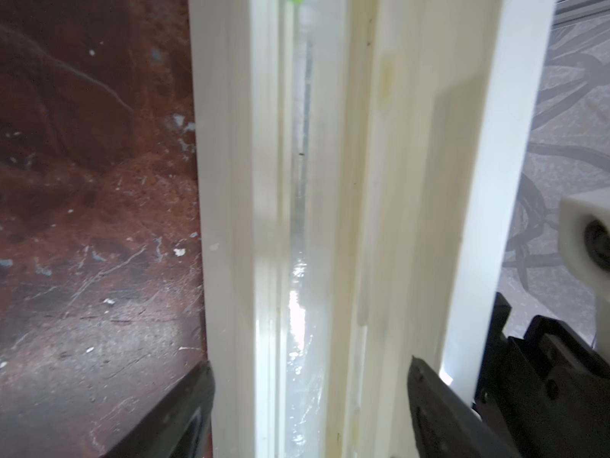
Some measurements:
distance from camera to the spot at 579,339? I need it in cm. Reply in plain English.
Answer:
The camera is separated from the spot at 579,339 by 12.9 cm.
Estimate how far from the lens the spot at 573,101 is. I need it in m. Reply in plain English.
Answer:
The spot at 573,101 sits 0.515 m from the camera.
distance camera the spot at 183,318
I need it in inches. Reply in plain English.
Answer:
In this image, the depth of the spot at 183,318 is roughly 6.7 in.
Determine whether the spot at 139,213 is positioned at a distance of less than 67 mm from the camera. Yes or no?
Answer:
No
